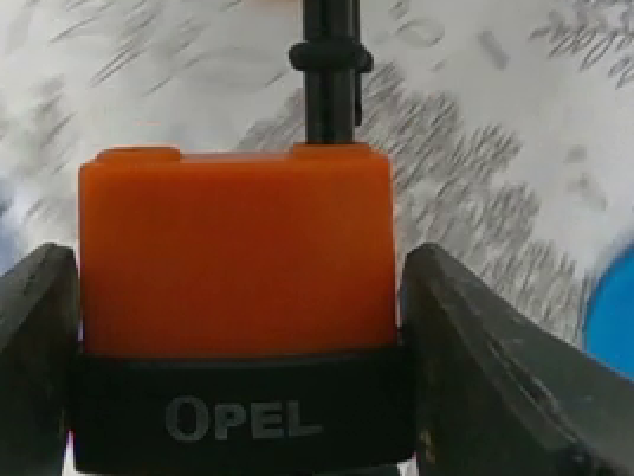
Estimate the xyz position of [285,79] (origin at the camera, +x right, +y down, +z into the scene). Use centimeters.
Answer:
(-0.7, -3.4, 21.6)

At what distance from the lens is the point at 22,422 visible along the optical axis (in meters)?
0.10

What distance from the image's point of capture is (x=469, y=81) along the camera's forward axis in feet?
0.70

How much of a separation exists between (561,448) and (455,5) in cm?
14.7

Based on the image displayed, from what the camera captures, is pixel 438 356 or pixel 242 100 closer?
pixel 438 356

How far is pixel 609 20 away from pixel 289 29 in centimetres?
6.5

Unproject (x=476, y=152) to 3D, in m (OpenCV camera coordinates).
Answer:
(0.033, -0.018, 0.218)

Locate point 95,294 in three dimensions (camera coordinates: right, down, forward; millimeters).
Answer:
(-29, 7, 133)

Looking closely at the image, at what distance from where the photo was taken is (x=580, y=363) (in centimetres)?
10.0

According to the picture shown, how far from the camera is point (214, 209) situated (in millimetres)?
131

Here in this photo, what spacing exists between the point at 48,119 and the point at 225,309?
0.11m

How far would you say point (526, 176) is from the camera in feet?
0.72

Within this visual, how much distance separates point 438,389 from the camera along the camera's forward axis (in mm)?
117

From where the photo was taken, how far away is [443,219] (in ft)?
0.73

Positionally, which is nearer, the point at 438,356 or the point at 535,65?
the point at 438,356

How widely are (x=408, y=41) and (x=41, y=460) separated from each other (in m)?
0.13

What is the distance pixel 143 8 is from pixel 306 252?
102 mm

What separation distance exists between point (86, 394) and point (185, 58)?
10.2 centimetres

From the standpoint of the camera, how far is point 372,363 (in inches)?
5.31

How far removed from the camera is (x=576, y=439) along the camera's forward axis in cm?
8.0
